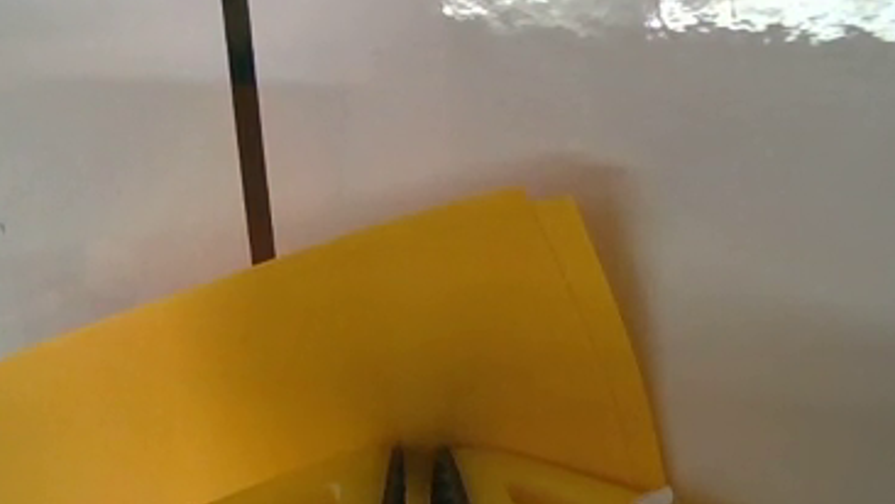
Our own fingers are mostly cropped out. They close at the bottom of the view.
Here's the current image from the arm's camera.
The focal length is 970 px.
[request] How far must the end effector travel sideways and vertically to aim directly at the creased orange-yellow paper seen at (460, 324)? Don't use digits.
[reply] Right: zero centimetres and up: two centimetres.
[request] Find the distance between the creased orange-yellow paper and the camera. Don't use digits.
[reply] Nine centimetres.
